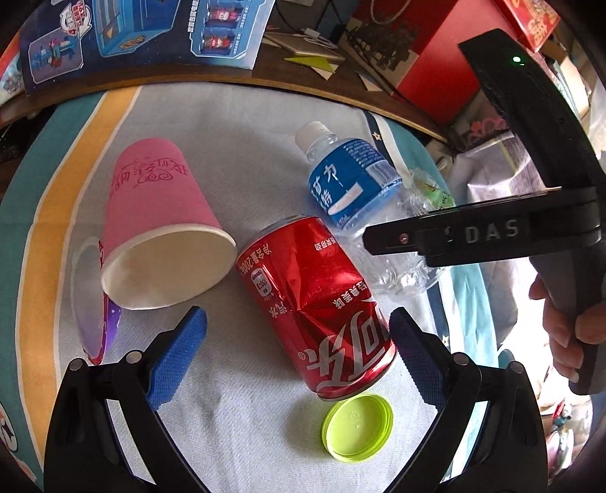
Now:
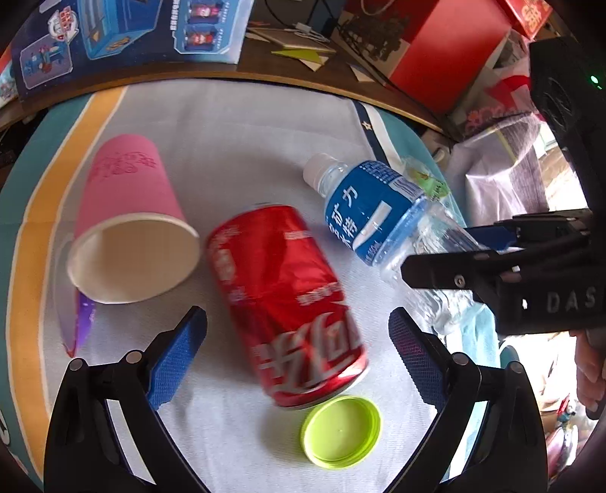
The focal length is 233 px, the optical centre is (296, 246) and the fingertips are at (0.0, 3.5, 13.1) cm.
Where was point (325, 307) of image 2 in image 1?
[357, 307]
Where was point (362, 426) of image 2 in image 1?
[376, 422]
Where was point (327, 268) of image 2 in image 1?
[354, 270]
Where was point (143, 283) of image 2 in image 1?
[175, 289]
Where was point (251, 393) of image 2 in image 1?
[280, 392]
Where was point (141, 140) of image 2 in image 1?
[169, 145]
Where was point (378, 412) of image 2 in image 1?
[391, 408]
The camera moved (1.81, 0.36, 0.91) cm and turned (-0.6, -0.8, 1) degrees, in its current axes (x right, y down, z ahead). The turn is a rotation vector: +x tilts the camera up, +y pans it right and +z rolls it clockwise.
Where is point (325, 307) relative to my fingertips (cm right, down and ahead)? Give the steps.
Match in image 1: (357, 307)
Lens distortion: small
With the camera's turn undone = (357, 307) rotated by (0.6, 0.8, -1) degrees = (361, 304)
Parallax in x = 361 - 325 = 36 px
Pixels from centre = 361 - 296 = 65 px
Depth = (focal length * move right - pixels from centre * move ahead) / parallax = (233 * 1.81 - 65 * 0.91) / 36 = (421.73 - 59.15) / 36 = 362.58 / 36 = 10.1 cm
Right of the camera = (x - centre x) * depth / focal length = (325 - 296) * 10.1 / 233 = 1.3 cm
Down from the camera = (y - centre y) * depth / focal length = (307 - 246) * 10.1 / 233 = 2.6 cm
From the fingertips = (right, down, depth) - fingertips = (1.3, 2.6, 10.1) - (0.0, 3.5, 13.1) = (1.3, -0.9, -3.0) cm
Would closing now pinch that exact spot? maybe
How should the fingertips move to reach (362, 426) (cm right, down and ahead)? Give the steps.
Match in image 1: (376, 422)
Lens distortion: too large to triangulate
Estimated depth: about 12.1 cm
Right of the camera: about 4.6 cm
Down from the camera: about 12.5 cm
From the fingertips = (right, down, depth) - fingertips = (4.6, 12.5, 12.1) - (0.0, 3.5, 13.1) = (4.6, 9.0, -1.0) cm
Would closing now pinch that exact spot? no
